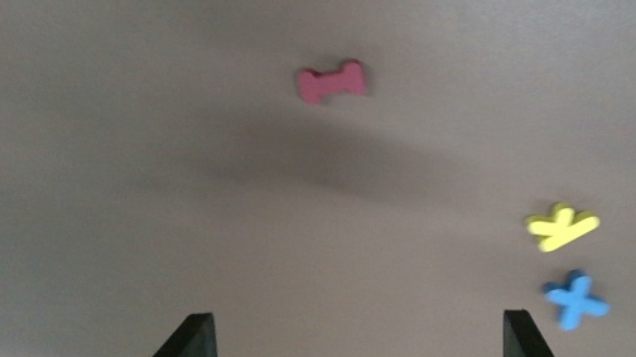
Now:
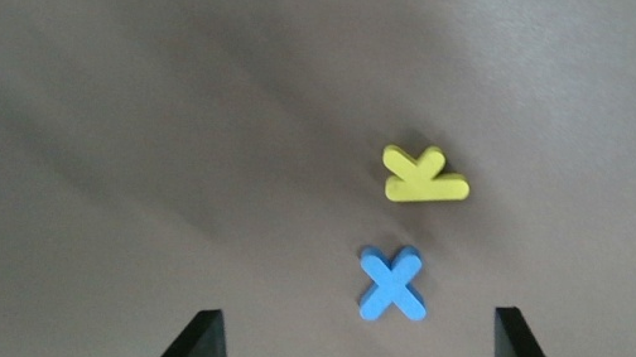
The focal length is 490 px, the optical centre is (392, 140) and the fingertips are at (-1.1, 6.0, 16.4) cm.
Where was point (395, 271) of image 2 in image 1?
[574, 291]
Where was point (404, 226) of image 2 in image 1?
[564, 259]
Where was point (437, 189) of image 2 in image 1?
[576, 230]
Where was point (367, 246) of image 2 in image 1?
[546, 284]
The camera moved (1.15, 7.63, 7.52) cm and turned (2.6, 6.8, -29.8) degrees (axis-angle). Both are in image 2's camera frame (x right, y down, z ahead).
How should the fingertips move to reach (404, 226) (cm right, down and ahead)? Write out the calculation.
Match in image 1: (564, 259)
Lens distortion: small
Without the rotation = (564, 259) rotated by (-2.6, -6.8, 29.8) degrees = (420, 333)
Parallax in y = 333 - 226 = 107 px
Pixels from centre = 333 - 140 = 193 px
Depth = (focal length * move down - pixels from centre * move ahead) / parallax = (490 * 7.63 - 193 * 7.52) / 107 = (3738.7 - 1451.36) / 107 = 2287.34 / 107 = 21.4 cm
Right of the camera = (x - centre x) * depth / focal length = (404 - 392) * 21.4 / 490 = 0.5 cm
Down from the camera = (y - centre y) * depth / focal length = (226 - 140) * 21.4 / 490 = 3.8 cm
From the fingertips = (right, down, depth) - fingertips = (0.5, 3.8, 21.4) - (-1.1, 6.0, 16.4) = (1.6, -2.2, 5.0) cm
If I closed now, would that point be between the fingertips? no
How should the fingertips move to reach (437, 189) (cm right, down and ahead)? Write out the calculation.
Match in image 1: (576, 230)
Lens distortion: small
Without the rotation = (576, 230) rotated by (-2.6, -6.8, 29.8) degrees = (444, 313)
Parallax in y = 313 - 189 = 124 px
Pixels from centre = 313 - 140 = 173 px
Depth = (focal length * move down - pixels from centre * move ahead) / parallax = (490 * 7.63 - 173 * 7.52) / 124 = (3738.7 - 1300.96) / 124 = 2437.74 / 124 = 19.7 cm
Right of the camera = (x - centre x) * depth / focal length = (437 - 392) * 19.7 / 490 = 1.8 cm
Down from the camera = (y - centre y) * depth / focal length = (189 - 140) * 19.7 / 490 = 2.0 cm
From the fingertips = (right, down, depth) - fingertips = (1.8, 2.0, 19.7) - (-1.1, 6.0, 16.4) = (2.9, -4.0, 3.3) cm
If I closed now, would that point be between the fingertips? no
